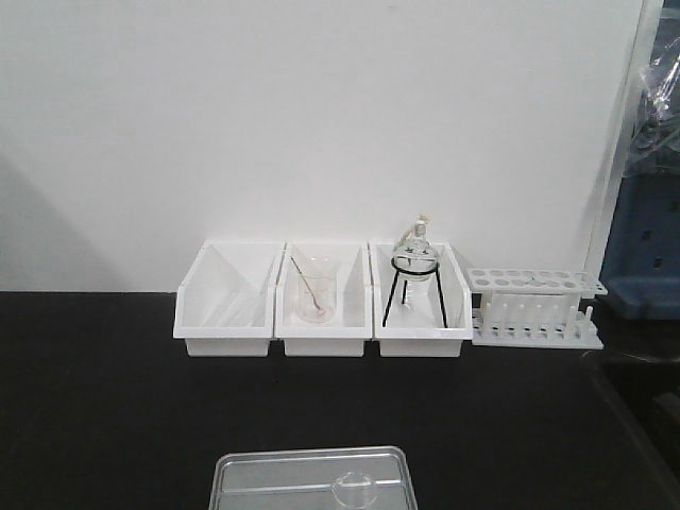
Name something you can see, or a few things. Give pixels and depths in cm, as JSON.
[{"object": "glass beaker in bin", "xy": [317, 273], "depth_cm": 101.5}, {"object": "stirring rod in beaker", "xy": [312, 294], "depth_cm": 98.8}, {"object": "white test tube rack", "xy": [525, 307], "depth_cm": 92.5}, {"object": "grey pegboard drying rack", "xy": [640, 275], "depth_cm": 99.1}, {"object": "clear plastic bag", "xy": [652, 149], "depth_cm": 83.5}, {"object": "round glass flask", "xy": [417, 258], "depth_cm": 90.6}]
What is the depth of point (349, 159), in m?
0.94
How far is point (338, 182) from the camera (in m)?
0.96
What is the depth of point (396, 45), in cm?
86.3
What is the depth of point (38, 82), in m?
0.89
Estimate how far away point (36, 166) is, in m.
0.95
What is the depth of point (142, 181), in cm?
96.7
